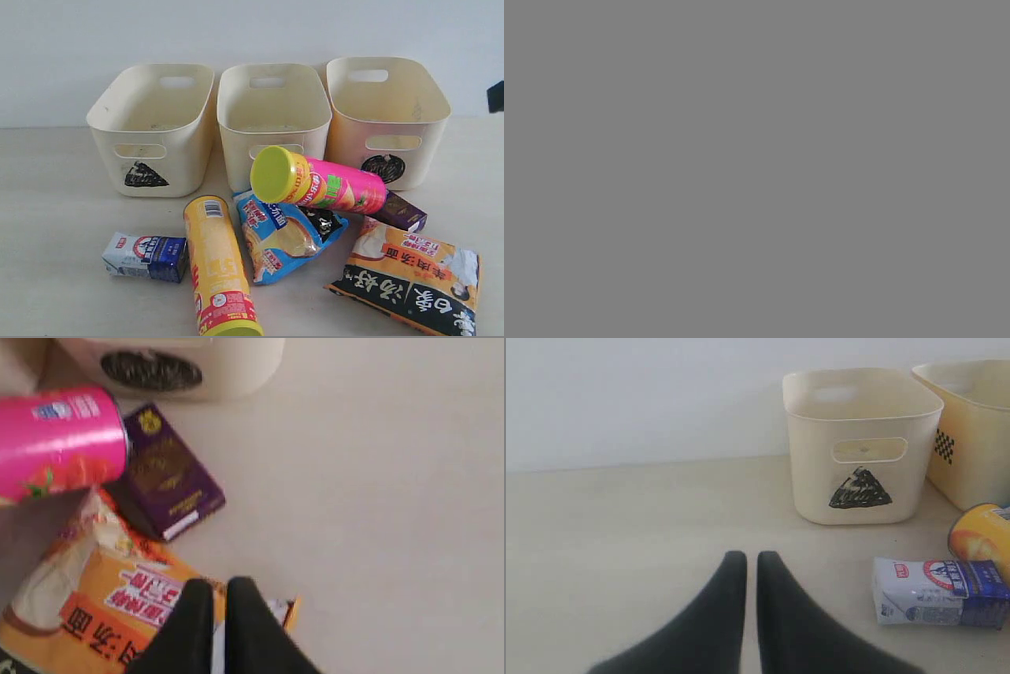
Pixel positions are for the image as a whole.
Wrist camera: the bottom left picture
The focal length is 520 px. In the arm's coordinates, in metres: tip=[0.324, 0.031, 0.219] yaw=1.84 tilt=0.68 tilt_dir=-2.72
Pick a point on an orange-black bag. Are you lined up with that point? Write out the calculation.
Orange-black bag: pixel (88, 636)
Spot straight below the gripper: (256, 634)
Gap right in the picture ~ -0.094 m
Gap up in the picture ~ -0.003 m
Picture right, in the arm's axes = (cos(yaw), sin(yaw)) = (cos(1.84), sin(1.84)) = (-0.266, 0.964)
Picture up, in the arm's axes = (-sin(yaw), cos(yaw)) = (-0.964, -0.266)
Move = gap right * picture right + gap up * picture up = -0.094 * (-0.266, 0.964) + (-0.003) * (-0.964, -0.266) = (0.028, -0.090) m
Target = tip + move = (0.324, 0.031) + (0.028, -0.090) = (0.352, -0.059) m
Distance to move = sqrt(0.028**2 + (-0.090)**2) = 0.094 m
Lined up (within 0.02 m)? 0.094 >= 0.02, so no
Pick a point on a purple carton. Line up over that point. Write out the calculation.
Purple carton: pixel (167, 472)
Spot straight below the gripper: (256, 634)
Gap right in the picture ~ -0.057 m
Gap up in the picture ~ 0.101 m
Picture right, in the arm's axes = (cos(yaw), sin(yaw)) = (cos(1.84), sin(1.84)) = (-0.266, 0.964)
Picture up, in the arm's axes = (-sin(yaw), cos(yaw)) = (-0.964, -0.266)
Move = gap right * picture right + gap up * picture up = -0.057 * (-0.266, 0.964) + 0.101 * (-0.964, -0.266) = (-0.082, -0.082) m
Target = tip + move = (0.324, 0.031) + (-0.082, -0.082) = (0.242, -0.051) m
Distance to move = sqrt((-0.082)**2 + (-0.082)**2) = 0.116 m
Lined up already (within 0.02 m)? 0.116 >= 0.02, so no
